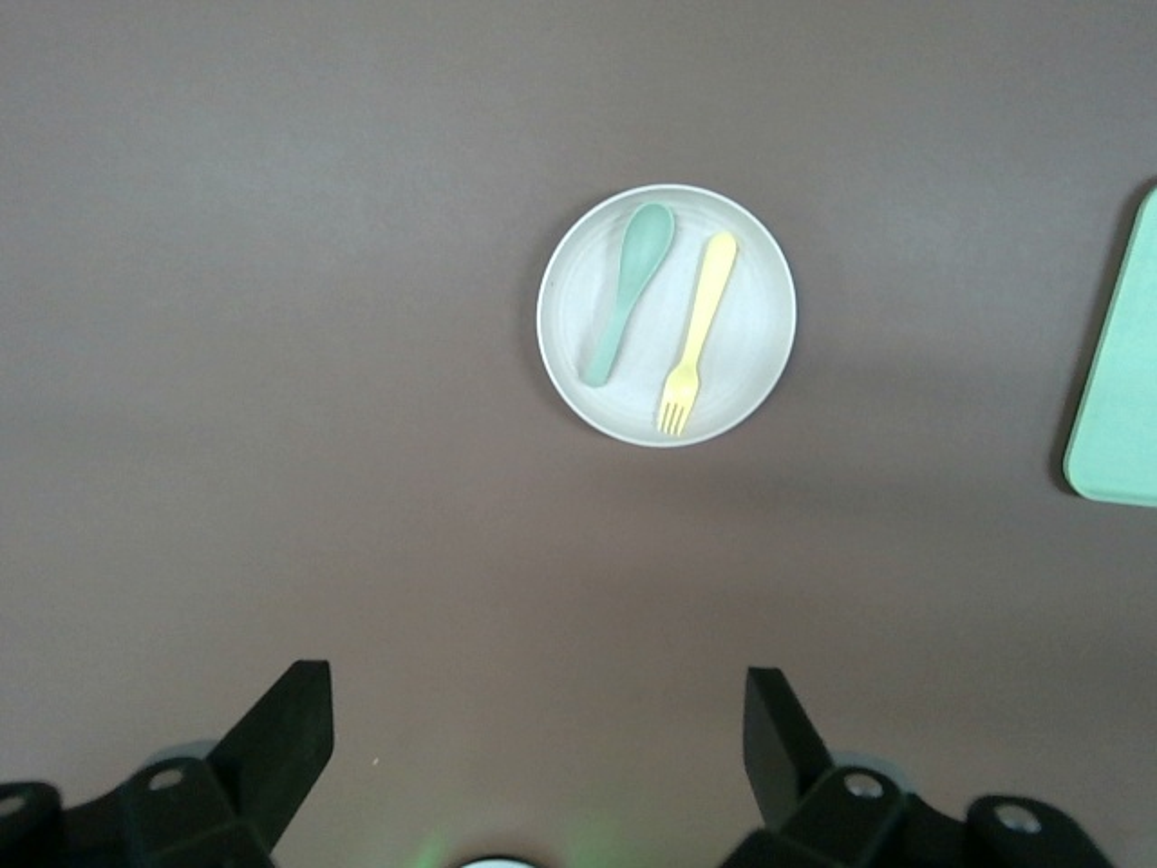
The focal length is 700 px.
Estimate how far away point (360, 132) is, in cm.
52.6
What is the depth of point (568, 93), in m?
0.523
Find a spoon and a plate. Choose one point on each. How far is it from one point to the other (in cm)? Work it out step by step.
Spoon: pixel (648, 234), depth ≈ 53.0 cm
Plate: pixel (752, 330), depth ≈ 55.9 cm
Difference in the image plane ≈ 11.0 cm
Depth difference = 55.9 - 53.0 = 2.9 cm
Total distance = sqrt(difference in the image plane^2 + depth difference^2) = sqrt(11.0^2 + 2.9^2) = 11.4 cm
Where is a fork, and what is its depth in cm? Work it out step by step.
Location: (680, 389)
Opposite edges: (669, 432), (726, 232)
Size in pixels = sqrt((726 - 669)^2 + (432 - 232)^2) = 208 px
Physical size ≈ 16.2 cm
Distance = focal length * physical size / size in pixels = 700 * 16.2 / 208 = 54.5 cm
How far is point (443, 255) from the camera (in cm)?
54.9
